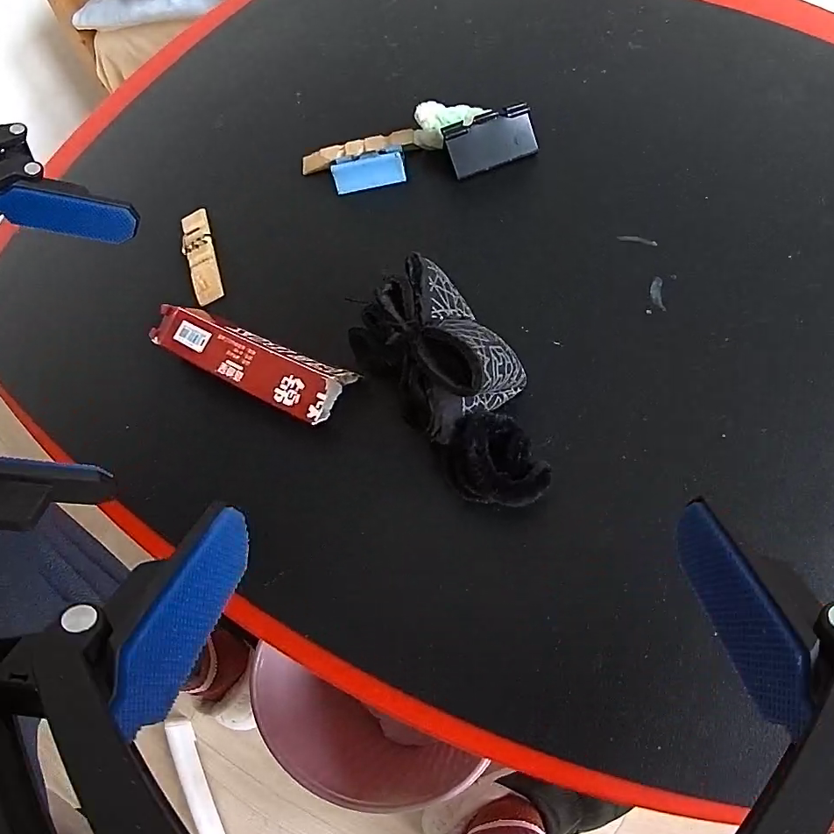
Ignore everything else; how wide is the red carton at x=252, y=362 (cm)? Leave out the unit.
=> 2.0
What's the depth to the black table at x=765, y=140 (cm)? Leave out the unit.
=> 22.2
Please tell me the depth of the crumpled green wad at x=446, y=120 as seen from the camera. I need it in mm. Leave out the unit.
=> 221
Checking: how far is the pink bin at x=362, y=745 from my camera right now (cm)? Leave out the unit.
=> 43.4
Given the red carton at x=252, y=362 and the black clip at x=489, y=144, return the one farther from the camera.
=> black clip
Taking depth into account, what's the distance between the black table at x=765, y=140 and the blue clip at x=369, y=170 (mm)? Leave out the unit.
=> 193
